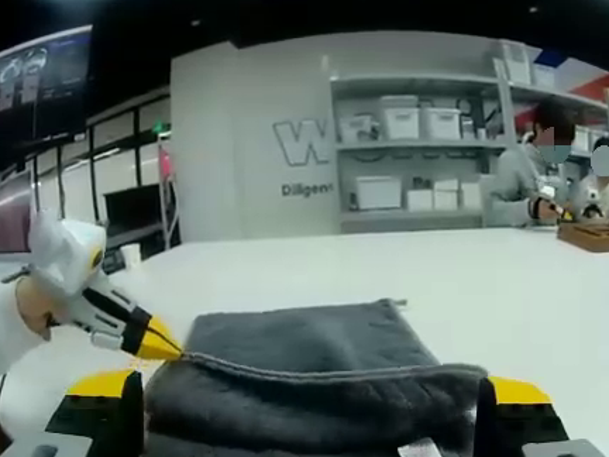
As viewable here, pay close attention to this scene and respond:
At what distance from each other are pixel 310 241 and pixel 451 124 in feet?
5.447

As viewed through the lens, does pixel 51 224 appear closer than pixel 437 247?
Yes

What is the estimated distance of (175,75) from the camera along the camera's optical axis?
2.682 meters

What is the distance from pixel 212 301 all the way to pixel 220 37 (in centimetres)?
302.5

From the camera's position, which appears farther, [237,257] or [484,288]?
[237,257]

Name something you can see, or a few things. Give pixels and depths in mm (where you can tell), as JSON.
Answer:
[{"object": "towel", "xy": [308, 435], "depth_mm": 220}, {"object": "wooden tray", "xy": [601, 236]}]

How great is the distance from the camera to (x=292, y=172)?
2904 millimetres

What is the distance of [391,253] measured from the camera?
903mm

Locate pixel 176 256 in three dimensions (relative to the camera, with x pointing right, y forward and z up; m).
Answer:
(-0.507, 1.106, -0.106)

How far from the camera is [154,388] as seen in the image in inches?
10.72

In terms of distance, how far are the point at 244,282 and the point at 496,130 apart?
2.889m

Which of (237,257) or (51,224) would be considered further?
(237,257)

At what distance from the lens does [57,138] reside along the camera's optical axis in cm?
55.8

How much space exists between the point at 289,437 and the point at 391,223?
8.469 feet

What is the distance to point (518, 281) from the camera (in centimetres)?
53.9

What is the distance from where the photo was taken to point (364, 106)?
8.728 feet

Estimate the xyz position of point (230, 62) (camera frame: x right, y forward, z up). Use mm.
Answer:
(-749, 2652, 1707)

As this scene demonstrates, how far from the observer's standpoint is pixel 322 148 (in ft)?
9.294
